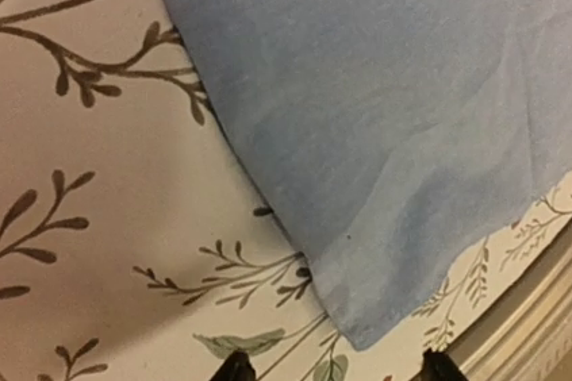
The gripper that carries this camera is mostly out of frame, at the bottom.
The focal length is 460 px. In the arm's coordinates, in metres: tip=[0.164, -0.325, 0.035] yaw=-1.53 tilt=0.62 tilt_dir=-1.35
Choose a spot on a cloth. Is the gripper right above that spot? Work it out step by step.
Cloth: at (423, 8)
Going straight down, the gripper lands at: (267, 295)
Offset right in the picture ~ 0.047 m
Offset up in the picture ~ 0.073 m
Picture right, in the arm's axes = (cos(yaw), sin(yaw)) = (cos(-1.53), sin(-1.53)) = (0.041, -0.999)
Picture up, in the arm's axes = (-sin(yaw), cos(yaw)) = (0.999, 0.041)
Move = offset right * picture right + offset up * picture up = 0.047 * (0.041, -0.999) + 0.073 * (0.999, 0.041) = (0.075, -0.044) m
New position = tip + move = (0.164, -0.325) + (0.075, -0.044) = (0.239, -0.369) m
Distance to move = sqrt(0.075**2 + (-0.044)**2) = 0.087 m
Lined up (within 0.02 m)? 0.087 >= 0.02, so no
